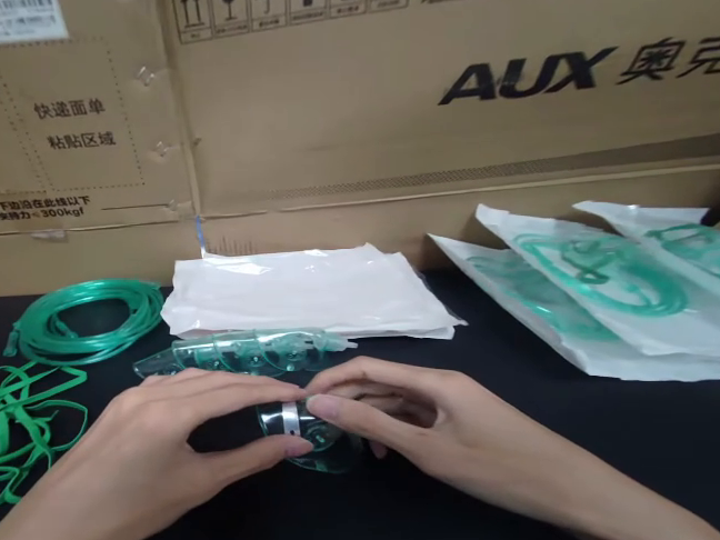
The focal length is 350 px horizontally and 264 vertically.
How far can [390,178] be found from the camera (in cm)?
42.1

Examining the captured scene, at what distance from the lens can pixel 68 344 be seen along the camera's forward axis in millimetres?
258

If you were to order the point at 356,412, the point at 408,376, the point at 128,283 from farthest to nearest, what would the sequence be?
1. the point at 128,283
2. the point at 408,376
3. the point at 356,412

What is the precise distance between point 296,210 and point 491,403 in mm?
315

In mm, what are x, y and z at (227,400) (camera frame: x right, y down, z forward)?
(-59, 82, 150)

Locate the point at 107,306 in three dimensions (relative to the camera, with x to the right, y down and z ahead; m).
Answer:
(-0.291, 0.051, 0.346)

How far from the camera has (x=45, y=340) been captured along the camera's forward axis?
25.1 centimetres

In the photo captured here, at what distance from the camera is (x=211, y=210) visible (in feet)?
1.265

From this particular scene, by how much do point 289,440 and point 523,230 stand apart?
42.4cm

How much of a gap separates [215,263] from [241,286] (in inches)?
2.69

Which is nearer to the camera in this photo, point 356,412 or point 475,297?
point 356,412

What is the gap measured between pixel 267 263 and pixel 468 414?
29.4 cm

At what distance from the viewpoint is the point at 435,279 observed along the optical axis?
496 mm

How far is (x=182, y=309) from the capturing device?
0.990 feet

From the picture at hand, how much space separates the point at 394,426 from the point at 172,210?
350mm

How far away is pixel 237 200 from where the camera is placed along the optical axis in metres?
0.389

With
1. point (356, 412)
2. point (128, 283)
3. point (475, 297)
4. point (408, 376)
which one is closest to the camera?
point (356, 412)

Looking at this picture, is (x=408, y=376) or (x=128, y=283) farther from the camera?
(x=128, y=283)

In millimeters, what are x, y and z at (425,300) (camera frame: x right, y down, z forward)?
(58, 41, 388)

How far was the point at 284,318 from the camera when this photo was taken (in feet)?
1.057

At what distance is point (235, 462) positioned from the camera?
14.3 cm

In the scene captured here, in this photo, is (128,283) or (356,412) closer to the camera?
(356,412)

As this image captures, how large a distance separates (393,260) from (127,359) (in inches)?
13.00
